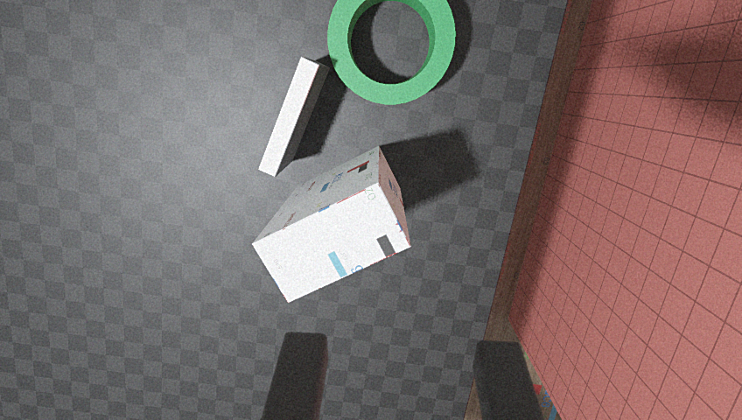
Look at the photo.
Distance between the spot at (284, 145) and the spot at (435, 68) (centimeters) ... 14.8
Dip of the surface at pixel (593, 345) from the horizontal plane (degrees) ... 90
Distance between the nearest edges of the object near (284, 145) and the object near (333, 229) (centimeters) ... 2.6
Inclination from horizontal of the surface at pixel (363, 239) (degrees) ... 0
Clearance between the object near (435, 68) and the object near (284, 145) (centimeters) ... 0.8
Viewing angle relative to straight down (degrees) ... 17
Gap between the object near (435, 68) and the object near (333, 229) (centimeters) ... 4.4
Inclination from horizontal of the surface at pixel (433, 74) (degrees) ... 0
